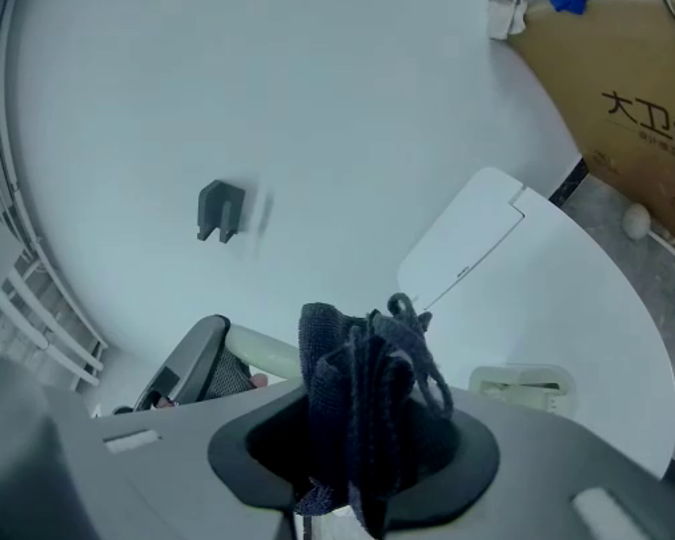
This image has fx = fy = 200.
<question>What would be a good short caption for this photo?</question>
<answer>Gripper holding dark knitted fabric near a white surface</answer>
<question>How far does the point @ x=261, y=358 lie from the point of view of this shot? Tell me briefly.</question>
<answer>Maybe 13.8 cm.</answer>
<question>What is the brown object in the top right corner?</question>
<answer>A cardboard box</answer>
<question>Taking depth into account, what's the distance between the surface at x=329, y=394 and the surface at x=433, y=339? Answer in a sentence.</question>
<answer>The distance is about 41.1 cm.</answer>
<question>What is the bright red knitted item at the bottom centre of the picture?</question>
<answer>The knitted item there is dark navy blue, not bright red.</answer>
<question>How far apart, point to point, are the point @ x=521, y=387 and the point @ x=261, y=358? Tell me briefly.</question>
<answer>Just about 26.9 cm.</answer>
